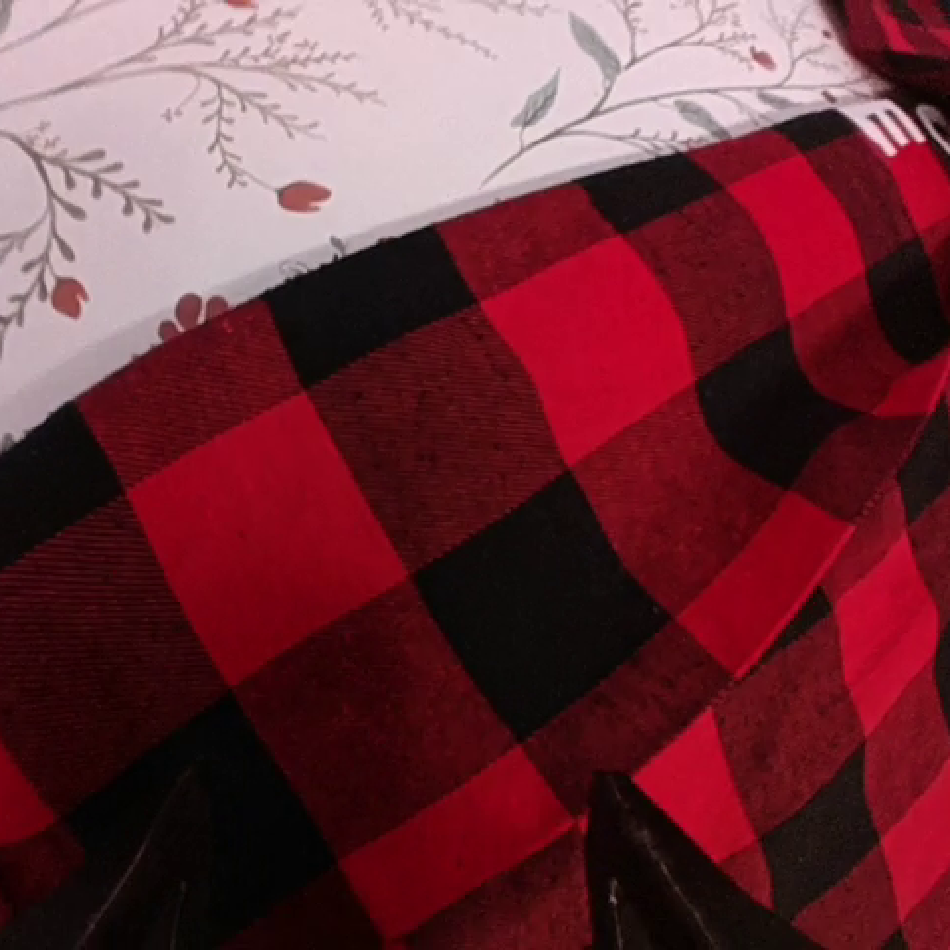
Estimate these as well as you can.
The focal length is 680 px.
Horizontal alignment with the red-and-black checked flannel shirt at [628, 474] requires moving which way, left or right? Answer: right
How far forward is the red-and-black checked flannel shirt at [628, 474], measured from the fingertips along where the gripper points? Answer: ~6.1 cm
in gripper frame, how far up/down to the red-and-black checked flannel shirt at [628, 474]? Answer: up 2.6 cm
